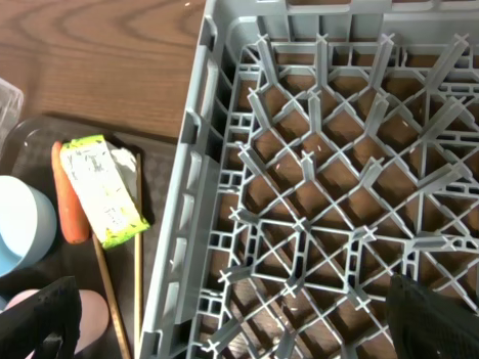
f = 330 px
The distance separating the small light-blue bowl at x=5, y=231 from the fingertips is 42.6 centimeters.
Aligning the TCP with the carrot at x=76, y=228 requires a shift to the left.
Looking down the gripper's axis, the fingertips are behind the carrot by 25.1 centimeters.
